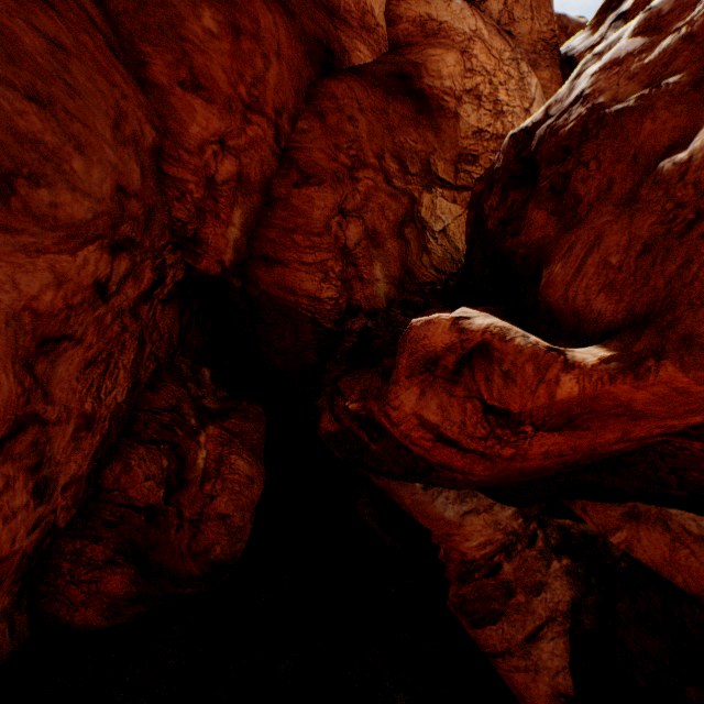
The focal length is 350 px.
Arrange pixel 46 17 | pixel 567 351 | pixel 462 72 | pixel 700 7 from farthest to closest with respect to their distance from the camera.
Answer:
pixel 462 72
pixel 46 17
pixel 700 7
pixel 567 351

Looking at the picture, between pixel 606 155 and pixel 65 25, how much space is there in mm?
13648

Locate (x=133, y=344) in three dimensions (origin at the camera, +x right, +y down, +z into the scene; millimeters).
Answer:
(-7250, -237, 11688)

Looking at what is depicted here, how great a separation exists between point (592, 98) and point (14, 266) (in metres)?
12.6

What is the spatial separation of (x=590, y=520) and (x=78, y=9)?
69.9ft

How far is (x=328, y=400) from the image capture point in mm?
10656

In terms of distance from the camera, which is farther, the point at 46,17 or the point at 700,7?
the point at 46,17

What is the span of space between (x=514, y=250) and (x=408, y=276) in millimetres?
6458

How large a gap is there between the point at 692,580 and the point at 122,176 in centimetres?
1852

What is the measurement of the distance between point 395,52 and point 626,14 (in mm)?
12730

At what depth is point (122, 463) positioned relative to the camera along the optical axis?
11.8 metres

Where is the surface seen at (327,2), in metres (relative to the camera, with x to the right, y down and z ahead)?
(-0.91, -12.84, 12.94)

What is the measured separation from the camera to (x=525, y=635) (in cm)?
1009

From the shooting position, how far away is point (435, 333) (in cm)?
641

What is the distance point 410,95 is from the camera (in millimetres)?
13539

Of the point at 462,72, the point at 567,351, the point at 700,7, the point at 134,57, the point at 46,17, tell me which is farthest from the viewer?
the point at 462,72

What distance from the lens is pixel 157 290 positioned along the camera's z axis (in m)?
12.5

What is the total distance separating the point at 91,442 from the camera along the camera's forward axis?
35.0ft

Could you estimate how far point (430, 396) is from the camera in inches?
280

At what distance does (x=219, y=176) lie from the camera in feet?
41.0

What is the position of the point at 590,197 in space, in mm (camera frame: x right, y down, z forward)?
(4281, -2778, 6328)

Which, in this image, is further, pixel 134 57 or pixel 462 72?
pixel 462 72

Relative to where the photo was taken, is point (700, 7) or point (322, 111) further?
point (322, 111)
